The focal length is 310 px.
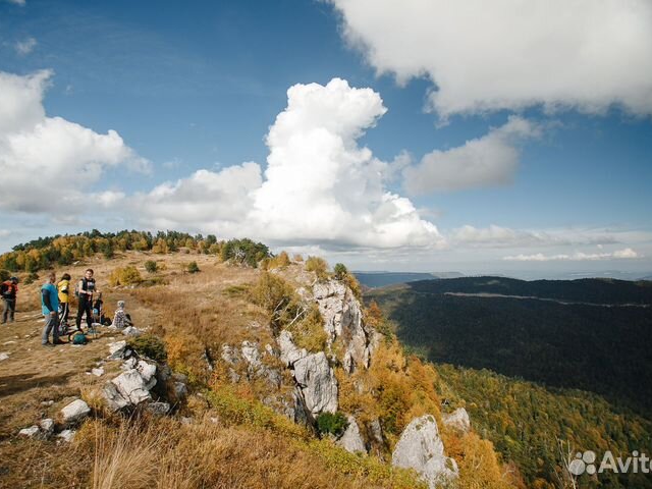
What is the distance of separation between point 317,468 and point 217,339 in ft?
56.6

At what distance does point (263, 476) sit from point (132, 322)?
1840 cm

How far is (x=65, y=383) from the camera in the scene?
945 centimetres

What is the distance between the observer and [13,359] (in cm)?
1150

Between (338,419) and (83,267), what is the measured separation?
2732 inches

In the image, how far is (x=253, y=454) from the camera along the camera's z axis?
6.96m

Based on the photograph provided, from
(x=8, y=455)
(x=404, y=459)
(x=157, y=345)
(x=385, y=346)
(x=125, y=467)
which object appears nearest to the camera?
(x=125, y=467)

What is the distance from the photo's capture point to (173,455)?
222 inches

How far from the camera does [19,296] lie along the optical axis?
35.5 meters

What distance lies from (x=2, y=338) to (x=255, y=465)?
16.0 m

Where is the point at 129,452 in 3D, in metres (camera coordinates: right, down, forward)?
(-3.43, 3.65, 5.26)

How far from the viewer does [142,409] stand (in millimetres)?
9205

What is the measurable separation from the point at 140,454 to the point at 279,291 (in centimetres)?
3105

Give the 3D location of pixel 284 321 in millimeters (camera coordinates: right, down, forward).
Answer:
(-4639, 8621, 34275)

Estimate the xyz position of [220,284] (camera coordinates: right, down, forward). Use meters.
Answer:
(-13.69, 5.34, 39.64)

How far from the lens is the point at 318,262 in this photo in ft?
176

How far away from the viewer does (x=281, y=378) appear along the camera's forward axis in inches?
986

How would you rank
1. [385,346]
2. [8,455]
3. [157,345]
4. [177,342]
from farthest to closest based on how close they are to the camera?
[385,346] → [177,342] → [157,345] → [8,455]

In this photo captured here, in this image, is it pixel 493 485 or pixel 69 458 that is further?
pixel 493 485

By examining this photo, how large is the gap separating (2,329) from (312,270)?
130 feet

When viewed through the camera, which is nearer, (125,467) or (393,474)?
(125,467)

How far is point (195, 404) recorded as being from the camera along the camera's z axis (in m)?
12.3

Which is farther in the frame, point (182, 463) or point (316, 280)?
point (316, 280)
